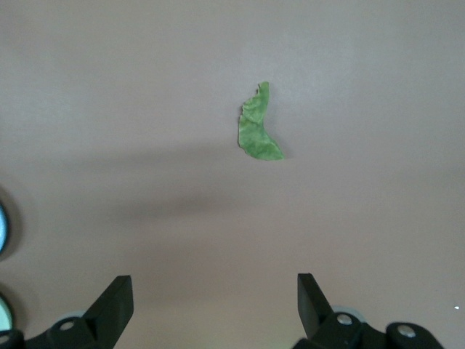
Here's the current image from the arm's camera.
Which side of the fingers is the green leaf on, and how far over?
=> 2.4 in right.
What is the forward (approach-axis) distance from the jaw tips to the green leaf?
=> 14.8 in.
